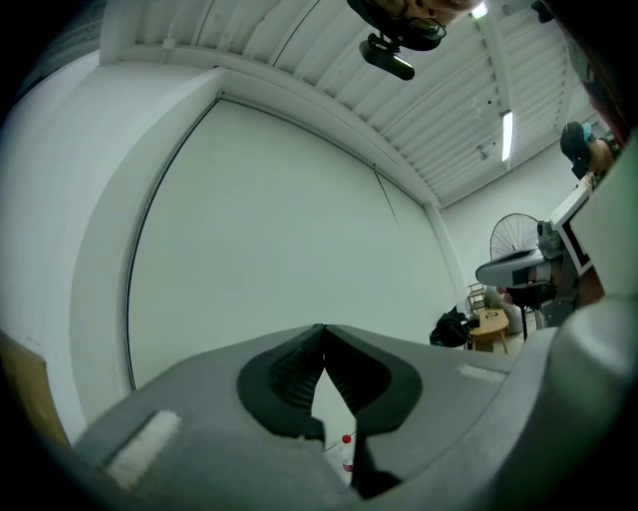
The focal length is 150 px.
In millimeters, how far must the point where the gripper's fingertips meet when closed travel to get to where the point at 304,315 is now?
454

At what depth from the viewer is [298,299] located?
535 millimetres

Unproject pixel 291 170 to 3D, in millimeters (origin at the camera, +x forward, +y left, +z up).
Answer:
(769, 156, 465)

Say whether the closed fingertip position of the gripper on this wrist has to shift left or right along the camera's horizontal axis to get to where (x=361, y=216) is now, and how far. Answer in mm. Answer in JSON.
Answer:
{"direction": "right", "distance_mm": 279}

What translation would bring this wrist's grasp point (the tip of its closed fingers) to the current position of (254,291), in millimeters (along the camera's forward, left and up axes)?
(348, 218, -71)

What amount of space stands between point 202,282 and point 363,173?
1510mm

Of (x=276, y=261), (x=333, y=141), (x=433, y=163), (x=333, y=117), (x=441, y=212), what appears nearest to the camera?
(x=276, y=261)

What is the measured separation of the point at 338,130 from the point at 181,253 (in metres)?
1.502

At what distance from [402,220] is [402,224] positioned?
0.074 m

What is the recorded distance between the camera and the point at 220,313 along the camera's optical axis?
37.7 centimetres

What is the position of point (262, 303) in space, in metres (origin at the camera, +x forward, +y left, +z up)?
(0.459, 0.185, -0.164)

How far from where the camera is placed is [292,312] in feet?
1.651

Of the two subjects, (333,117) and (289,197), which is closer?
(289,197)

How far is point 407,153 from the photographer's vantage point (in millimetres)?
1711

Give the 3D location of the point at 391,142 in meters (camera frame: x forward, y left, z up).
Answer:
(1.558, -0.914, 1.424)

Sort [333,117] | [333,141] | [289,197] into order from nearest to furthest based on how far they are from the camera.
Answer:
[289,197] → [333,117] → [333,141]

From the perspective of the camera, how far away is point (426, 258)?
1565 millimetres

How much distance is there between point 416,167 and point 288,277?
8.587 feet

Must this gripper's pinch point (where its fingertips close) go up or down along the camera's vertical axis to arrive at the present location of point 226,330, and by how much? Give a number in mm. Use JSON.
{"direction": "down", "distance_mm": 171}

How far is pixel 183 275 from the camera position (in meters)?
0.349

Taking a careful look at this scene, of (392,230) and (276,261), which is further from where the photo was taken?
(392,230)

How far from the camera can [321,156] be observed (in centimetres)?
101.6

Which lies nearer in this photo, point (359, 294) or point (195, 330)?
point (195, 330)

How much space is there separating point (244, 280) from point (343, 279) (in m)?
0.431

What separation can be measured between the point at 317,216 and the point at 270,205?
242mm

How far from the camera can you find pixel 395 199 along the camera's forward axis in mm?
1626

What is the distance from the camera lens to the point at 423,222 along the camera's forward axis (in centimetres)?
210.6
